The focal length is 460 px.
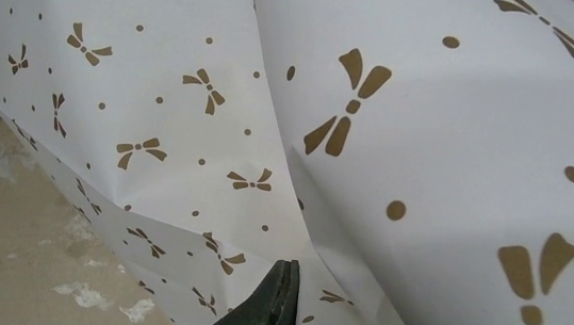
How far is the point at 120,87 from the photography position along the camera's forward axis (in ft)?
0.676

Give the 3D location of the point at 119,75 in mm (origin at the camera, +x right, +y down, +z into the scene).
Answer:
(-71, -37, 206)

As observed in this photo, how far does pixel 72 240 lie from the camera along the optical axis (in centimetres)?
33.5

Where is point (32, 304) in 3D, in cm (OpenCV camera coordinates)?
(-17.7, 9.9, 32.6)

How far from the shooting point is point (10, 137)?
0.348m

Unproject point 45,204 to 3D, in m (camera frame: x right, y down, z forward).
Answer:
(-0.172, 0.030, 0.340)

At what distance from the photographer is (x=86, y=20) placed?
0.208 meters

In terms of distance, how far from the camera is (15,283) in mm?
328

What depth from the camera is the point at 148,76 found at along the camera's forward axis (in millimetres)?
206

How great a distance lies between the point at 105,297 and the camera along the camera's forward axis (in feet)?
1.082

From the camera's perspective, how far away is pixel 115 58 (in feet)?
0.677

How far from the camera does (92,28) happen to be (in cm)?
20.8
